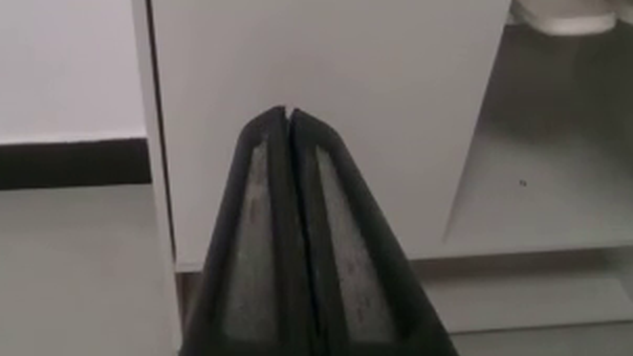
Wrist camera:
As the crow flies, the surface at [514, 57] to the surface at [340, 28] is 45.0 centimetres.
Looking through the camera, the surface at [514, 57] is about 84.7 centimetres away.
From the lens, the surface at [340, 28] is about 45.6 centimetres away.
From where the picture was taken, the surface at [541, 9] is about 53.5 centimetres away.
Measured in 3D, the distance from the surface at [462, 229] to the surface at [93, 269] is 40.4 centimetres.
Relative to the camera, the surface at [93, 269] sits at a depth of 76.1 centimetres.
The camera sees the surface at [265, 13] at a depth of 43.6 centimetres.
